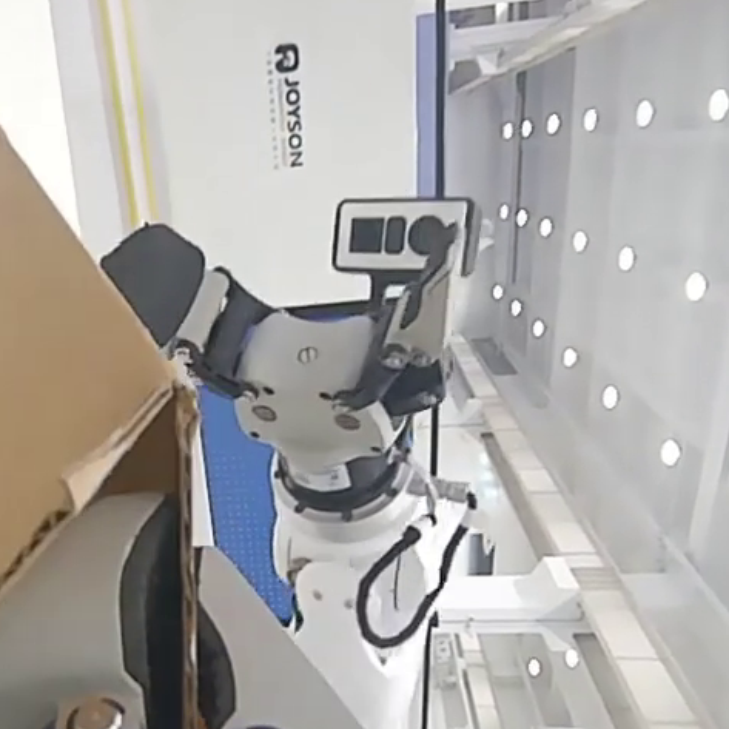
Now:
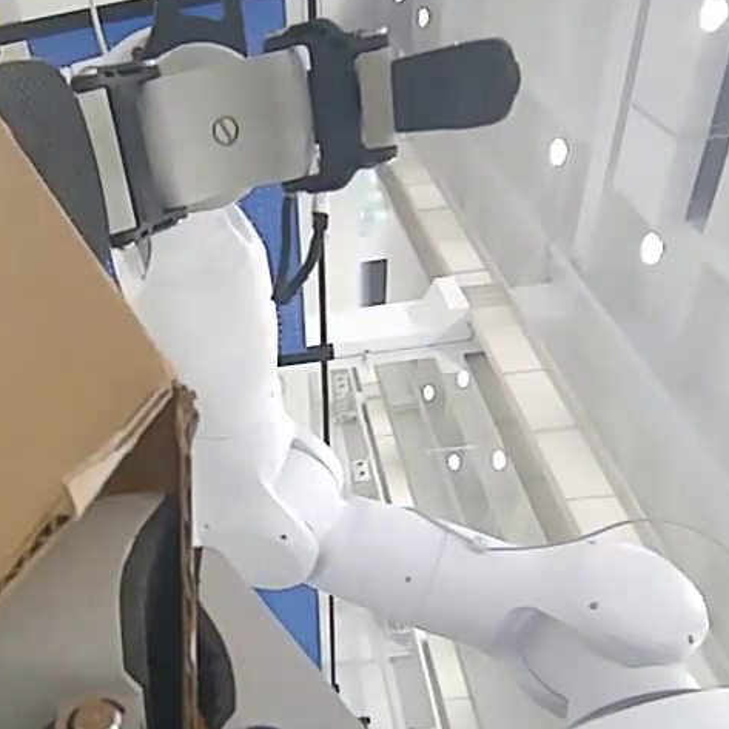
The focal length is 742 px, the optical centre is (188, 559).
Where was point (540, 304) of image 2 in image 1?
[654, 592]
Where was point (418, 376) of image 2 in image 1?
[523, 650]
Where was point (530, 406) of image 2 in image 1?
[646, 693]
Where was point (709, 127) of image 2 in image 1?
out of view
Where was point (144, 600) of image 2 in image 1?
on the gripper
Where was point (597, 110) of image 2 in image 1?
[709, 418]
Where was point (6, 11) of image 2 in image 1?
hidden
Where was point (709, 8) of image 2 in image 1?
out of view
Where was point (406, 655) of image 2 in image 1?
out of view
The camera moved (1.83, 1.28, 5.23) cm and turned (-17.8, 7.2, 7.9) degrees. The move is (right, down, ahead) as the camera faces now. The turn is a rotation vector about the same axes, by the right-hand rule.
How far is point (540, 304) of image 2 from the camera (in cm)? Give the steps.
In image 1: (654, 592)
Lens distortion: too large to triangulate
Depth by eye ≈ 576.0 cm
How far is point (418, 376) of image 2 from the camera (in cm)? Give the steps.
In image 1: (523, 650)
Lens distortion: small
Corrected for the turn = (523, 650) rotated by (17.8, -7.2, -7.9) degrees = (414, 379)
Disparity in x = 414 − 418 = -4 px, too small to triangulate
Depth by eye ≈ 635.5 cm
